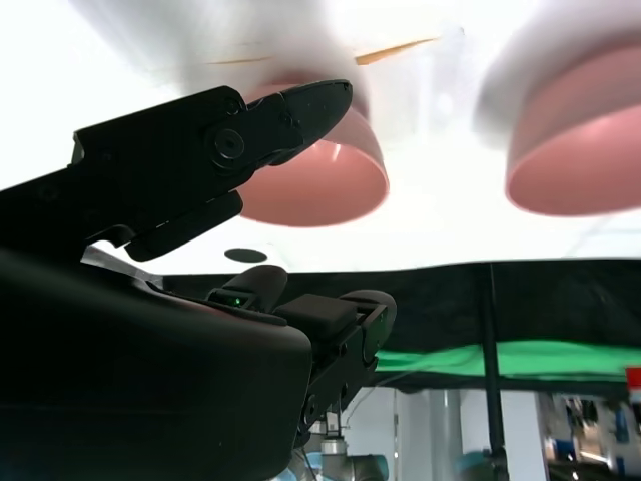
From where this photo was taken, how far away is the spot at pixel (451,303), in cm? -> 80.7 cm
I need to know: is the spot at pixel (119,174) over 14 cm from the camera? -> no
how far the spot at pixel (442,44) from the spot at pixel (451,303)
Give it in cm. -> 66.3 cm
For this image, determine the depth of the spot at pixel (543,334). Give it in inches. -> 28.3 in
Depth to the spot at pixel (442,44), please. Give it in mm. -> 218 mm
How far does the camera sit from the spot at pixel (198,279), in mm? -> 991 mm
